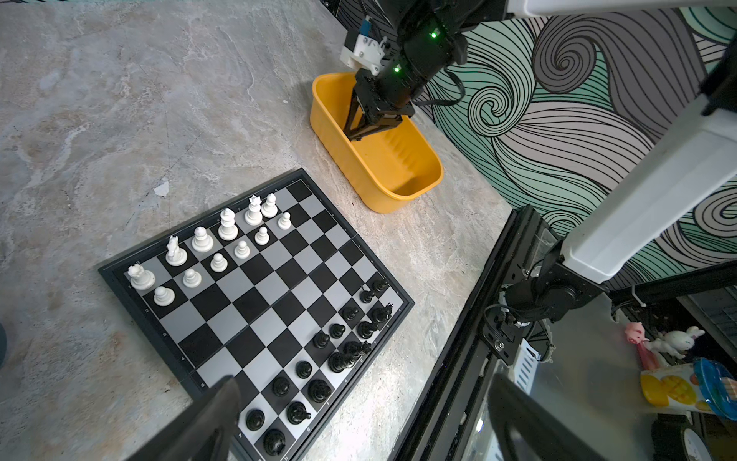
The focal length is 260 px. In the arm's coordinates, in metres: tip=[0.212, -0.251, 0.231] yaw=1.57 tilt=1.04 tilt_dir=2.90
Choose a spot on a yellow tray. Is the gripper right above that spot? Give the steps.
Yellow tray: pixel (390, 165)
Spot straight below the gripper: (283, 393)
Offset right in the image ≈ 0.154 m
Offset up in the image ≈ 0.358 m
Image right, in the arm's axes = (cos(yaw), sin(yaw)) = (cos(1.57), sin(1.57)) = (0.001, 1.000)
Image up, in the arm's axes = (-sin(yaw), cos(yaw)) = (-1.000, 0.001)
Move = offset right × image right + offset up × image up = 0.154 × (0.001, 1.000) + 0.358 × (-1.000, 0.001) = (-0.358, 0.154) m
New position = tip + move = (0.212, -0.251) + (-0.358, 0.154) = (-0.146, -0.097) m
Length of the move = √((-0.358)² + 0.154²) = 0.390 m
Lined up (within 0.02 m)? 0.390 ≥ 0.02, so no
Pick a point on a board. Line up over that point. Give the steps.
Board: pixel (239, 325)
Spot straight below the gripper: (283, 393)
Offset right in the image ≈ -0.051 m
Offset up in the image ≈ 0.057 m
Image right, in the arm's axes = (cos(yaw), sin(yaw)) = (cos(1.57), sin(1.57)) = (0.001, 1.000)
Image up, in the arm's axes = (-sin(yaw), cos(yaw)) = (-1.000, 0.001)
Move = offset right × image right + offset up × image up = -0.051 × (0.001, 1.000) + 0.057 × (-1.000, 0.001) = (-0.057, -0.051) m
New position = tip + move = (0.212, -0.251) + (-0.057, -0.051) = (0.155, -0.302) m
Length of the move = √((-0.057)² + (-0.051)²) = 0.076 m
Lined up before moving (within 0.02 m)? 0.076 ≥ 0.02, so no
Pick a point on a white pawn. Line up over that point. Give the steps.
White pawn: pixel (203, 241)
Spot straight below the gripper: (283, 393)
Offset right in the image ≈ -0.103 m
Offset up in the image ≈ 0.133 m
Image right, in the arm's axes = (cos(yaw), sin(yaw)) = (cos(1.57), sin(1.57)) = (0.001, 1.000)
Image up, in the arm's axes = (-sin(yaw), cos(yaw)) = (-1.000, 0.001)
Move = offset right × image right + offset up × image up = -0.103 × (0.001, 1.000) + 0.133 × (-1.000, 0.001) = (-0.133, -0.103) m
New position = tip + move = (0.212, -0.251) + (-0.133, -0.103) = (0.079, -0.354) m
Length of the move = √((-0.133)² + (-0.103)²) = 0.168 m
Lined up before moving (within 0.02 m)? 0.168 ≥ 0.02, so no
